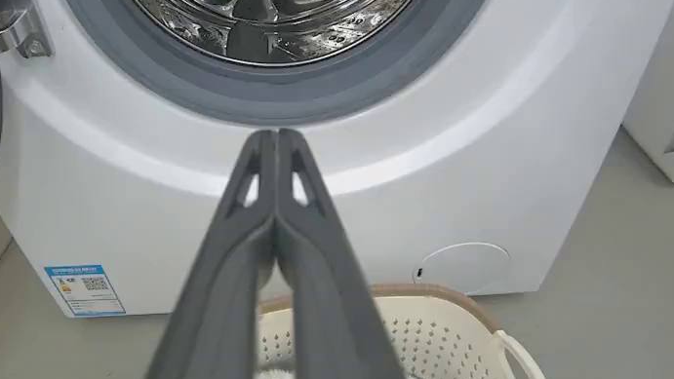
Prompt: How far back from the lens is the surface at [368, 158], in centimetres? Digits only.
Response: 48

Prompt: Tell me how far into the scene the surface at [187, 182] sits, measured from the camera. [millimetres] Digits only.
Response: 465

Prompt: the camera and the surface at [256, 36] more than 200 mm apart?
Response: Yes

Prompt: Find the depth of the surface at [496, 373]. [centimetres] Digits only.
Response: 49

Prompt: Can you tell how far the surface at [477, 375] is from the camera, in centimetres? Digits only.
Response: 52

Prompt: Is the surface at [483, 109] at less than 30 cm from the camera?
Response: No

